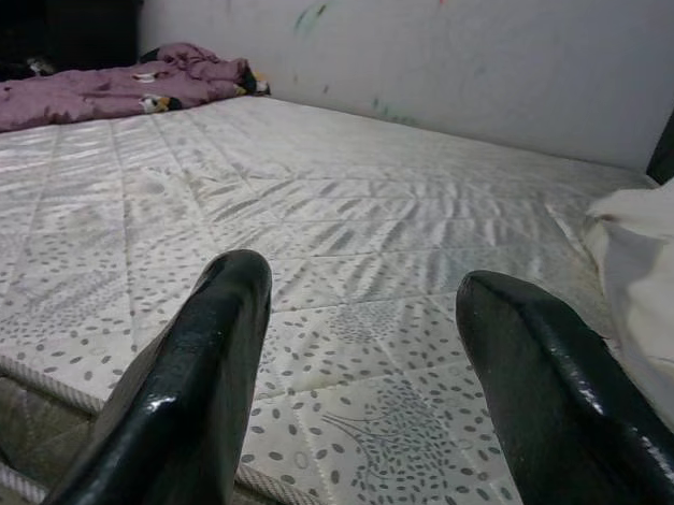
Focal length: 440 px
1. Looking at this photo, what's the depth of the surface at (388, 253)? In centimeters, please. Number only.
56.6
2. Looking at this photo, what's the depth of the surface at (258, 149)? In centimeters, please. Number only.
92.8
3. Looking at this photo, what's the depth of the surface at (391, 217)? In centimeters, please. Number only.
68.0
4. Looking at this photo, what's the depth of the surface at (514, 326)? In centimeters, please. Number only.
7.7
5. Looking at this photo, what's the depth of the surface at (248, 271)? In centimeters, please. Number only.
9.1
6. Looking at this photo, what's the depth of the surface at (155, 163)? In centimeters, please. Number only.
75.9
